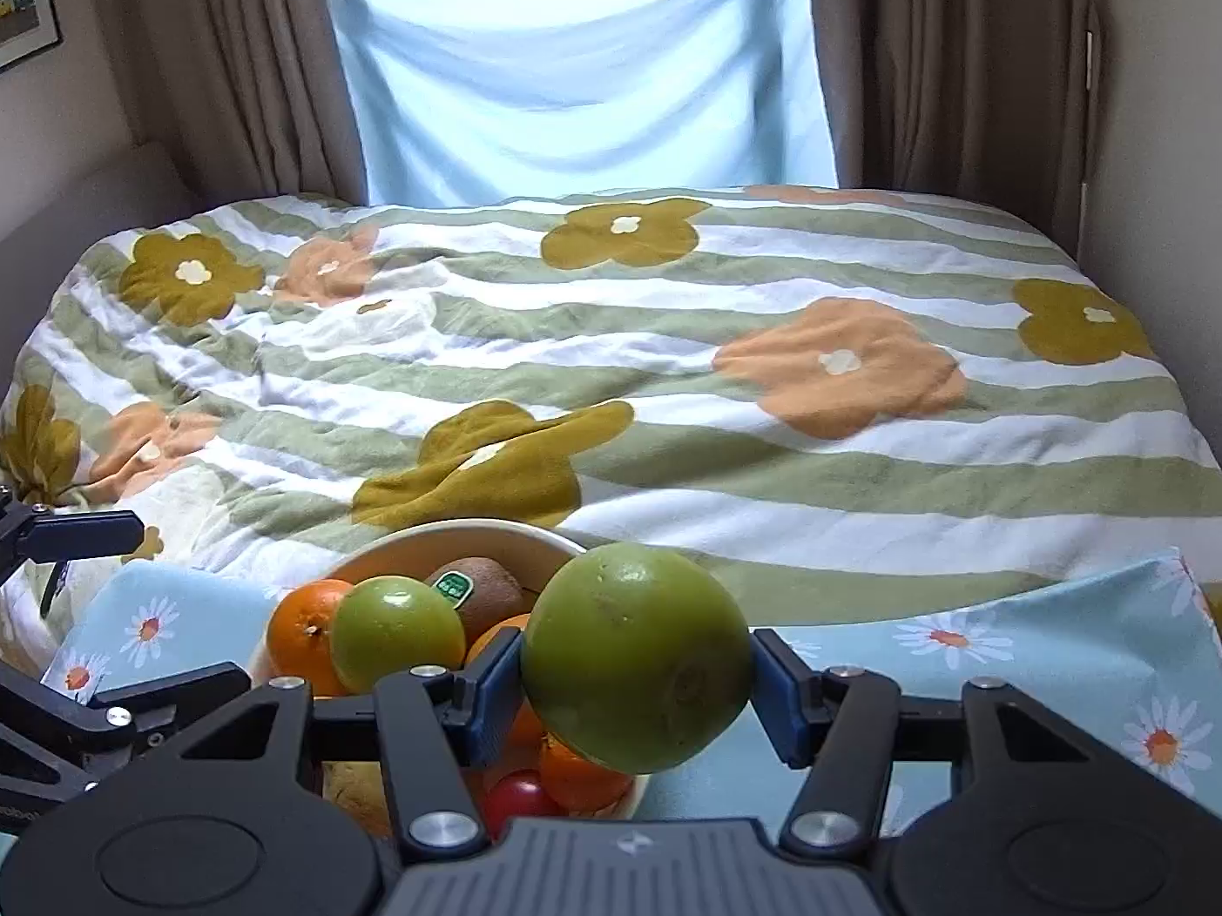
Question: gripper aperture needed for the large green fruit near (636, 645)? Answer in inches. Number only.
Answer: 1.8

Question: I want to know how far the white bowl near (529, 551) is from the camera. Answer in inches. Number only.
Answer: 11.9

